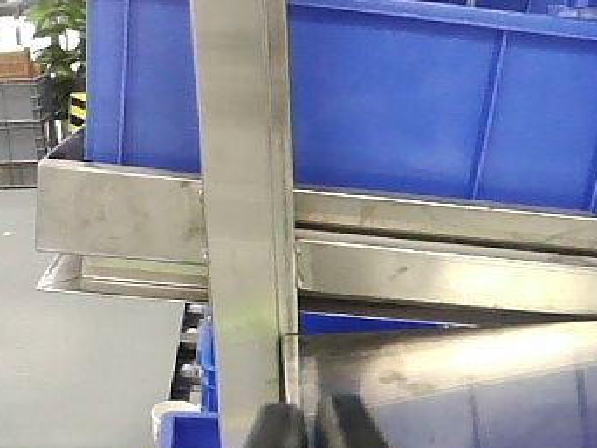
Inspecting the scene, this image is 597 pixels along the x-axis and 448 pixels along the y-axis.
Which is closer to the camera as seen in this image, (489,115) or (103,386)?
(489,115)

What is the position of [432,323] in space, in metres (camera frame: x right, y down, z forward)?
(0.101, 0.075, 0.650)

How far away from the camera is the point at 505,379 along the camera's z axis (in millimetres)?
553

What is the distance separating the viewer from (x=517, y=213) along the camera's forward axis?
2.167ft

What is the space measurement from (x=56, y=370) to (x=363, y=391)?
1.86 m

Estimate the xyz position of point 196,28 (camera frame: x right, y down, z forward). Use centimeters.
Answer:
(-6.8, -13.1, 58.4)

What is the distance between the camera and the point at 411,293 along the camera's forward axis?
64.5cm

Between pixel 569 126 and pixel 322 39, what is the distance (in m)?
0.21

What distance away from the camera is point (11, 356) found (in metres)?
2.35

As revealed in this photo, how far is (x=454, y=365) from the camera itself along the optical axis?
572 millimetres

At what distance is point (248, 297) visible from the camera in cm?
63.4

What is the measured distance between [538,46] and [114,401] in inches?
65.65

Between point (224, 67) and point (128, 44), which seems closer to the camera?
point (224, 67)

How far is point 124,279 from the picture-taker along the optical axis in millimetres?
671

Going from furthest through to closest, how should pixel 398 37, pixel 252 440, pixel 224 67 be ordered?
pixel 398 37
pixel 224 67
pixel 252 440

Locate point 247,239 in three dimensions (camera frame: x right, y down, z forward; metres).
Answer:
(-0.037, 0.012, 0.623)

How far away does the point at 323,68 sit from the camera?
0.66m

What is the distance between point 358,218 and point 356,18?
0.495 feet

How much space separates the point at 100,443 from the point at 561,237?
1476mm

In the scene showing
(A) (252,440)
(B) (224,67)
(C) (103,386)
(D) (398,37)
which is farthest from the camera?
(C) (103,386)

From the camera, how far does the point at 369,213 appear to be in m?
0.66

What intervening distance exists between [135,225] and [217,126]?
0.364 feet
